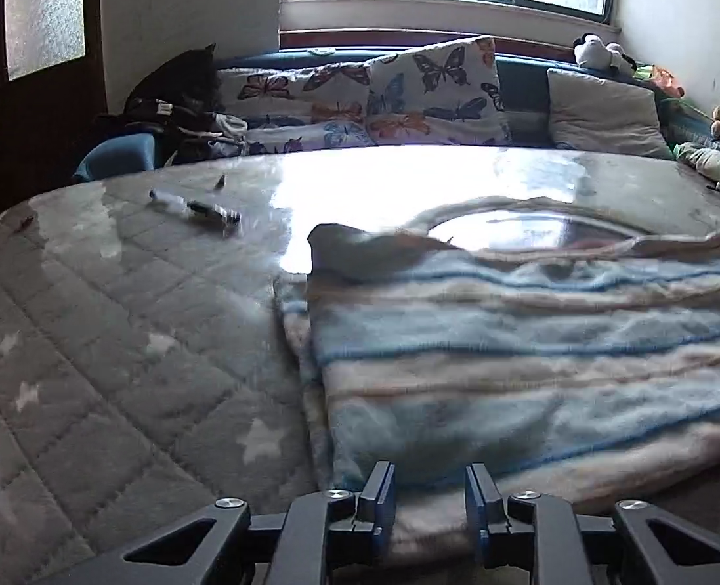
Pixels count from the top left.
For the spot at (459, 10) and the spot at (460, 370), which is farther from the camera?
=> It would be the spot at (459, 10).
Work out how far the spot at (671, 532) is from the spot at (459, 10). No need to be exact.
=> Somewhere around 293 centimeters.
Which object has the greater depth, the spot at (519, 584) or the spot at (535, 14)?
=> The spot at (535, 14).
